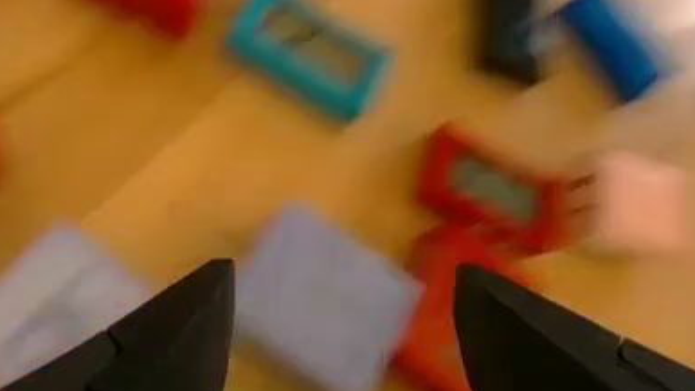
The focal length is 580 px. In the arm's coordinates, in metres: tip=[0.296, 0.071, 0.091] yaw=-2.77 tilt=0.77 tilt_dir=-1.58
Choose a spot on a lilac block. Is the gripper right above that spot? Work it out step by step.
Lilac block: at (324, 298)
Spot straight below the gripper: (216, 339)
Gap right in the picture ≈ 0.029 m
Gap up in the picture ≈ 0.011 m
Picture right, in the arm's axes = (cos(yaw), sin(yaw)) = (cos(-2.77), sin(-2.77)) = (-0.932, -0.363)
Picture up, in the arm's axes = (-sin(yaw), cos(yaw)) = (0.363, -0.932)
Move = gap right × picture right + gap up × picture up = 0.029 × (-0.932, -0.363) + 0.011 × (0.363, -0.932) = (-0.023, -0.021) m
New position = tip + move = (0.296, 0.071) + (-0.023, -0.021) = (0.273, 0.050) m
Distance to move = √((-0.023)² + (-0.021)²) = 0.031 m
Lined up (within 0.02 m)? 0.031 ≥ 0.02, so no
